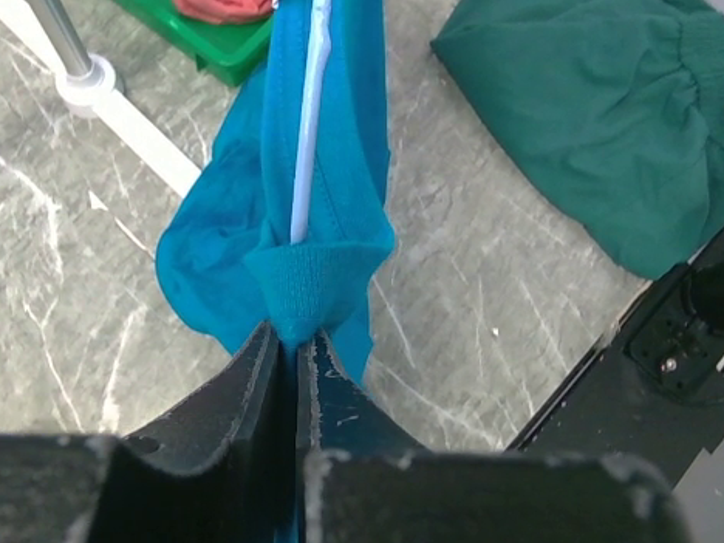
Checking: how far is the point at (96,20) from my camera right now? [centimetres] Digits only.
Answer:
60
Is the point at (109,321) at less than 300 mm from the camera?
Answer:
No.
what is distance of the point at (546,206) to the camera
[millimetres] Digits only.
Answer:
607
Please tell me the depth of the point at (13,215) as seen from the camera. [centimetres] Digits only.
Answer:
53
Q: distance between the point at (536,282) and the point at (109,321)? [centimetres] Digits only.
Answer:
39
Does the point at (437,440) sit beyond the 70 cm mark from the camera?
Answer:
No.
